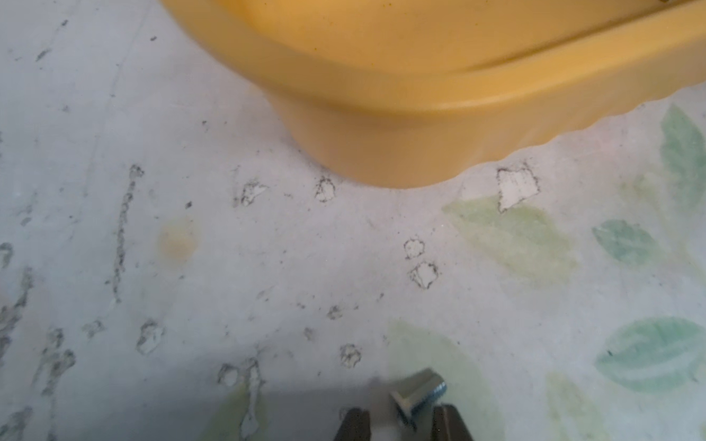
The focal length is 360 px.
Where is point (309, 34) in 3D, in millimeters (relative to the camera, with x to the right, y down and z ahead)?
(-15, -61, 127)

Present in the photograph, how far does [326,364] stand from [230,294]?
1.37 inches

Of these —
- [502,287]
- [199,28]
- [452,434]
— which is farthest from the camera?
[502,287]

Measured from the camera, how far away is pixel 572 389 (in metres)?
0.096

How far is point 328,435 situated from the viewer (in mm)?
101

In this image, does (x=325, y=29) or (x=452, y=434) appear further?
(x=325, y=29)

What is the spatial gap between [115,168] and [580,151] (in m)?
0.155

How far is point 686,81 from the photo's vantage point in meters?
0.105

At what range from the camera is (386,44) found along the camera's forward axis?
12.3 centimetres

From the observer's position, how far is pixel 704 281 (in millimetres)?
99

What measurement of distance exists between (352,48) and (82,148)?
93 mm

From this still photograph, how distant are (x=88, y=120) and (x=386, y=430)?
13.3 cm

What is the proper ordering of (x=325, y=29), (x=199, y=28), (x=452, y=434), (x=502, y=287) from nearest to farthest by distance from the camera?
(x=199, y=28) → (x=452, y=434) → (x=502, y=287) → (x=325, y=29)

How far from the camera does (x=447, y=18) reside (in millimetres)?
124

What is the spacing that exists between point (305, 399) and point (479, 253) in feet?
0.210

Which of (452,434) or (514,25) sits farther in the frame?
(514,25)

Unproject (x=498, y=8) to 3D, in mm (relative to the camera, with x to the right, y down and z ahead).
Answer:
(54, -74, 123)

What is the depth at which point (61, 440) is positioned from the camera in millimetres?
108

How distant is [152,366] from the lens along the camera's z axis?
111 millimetres

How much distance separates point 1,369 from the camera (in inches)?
4.47

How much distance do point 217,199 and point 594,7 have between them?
5.93 inches

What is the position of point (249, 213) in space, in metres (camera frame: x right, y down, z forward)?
(-0.032, -0.002, 0.119)
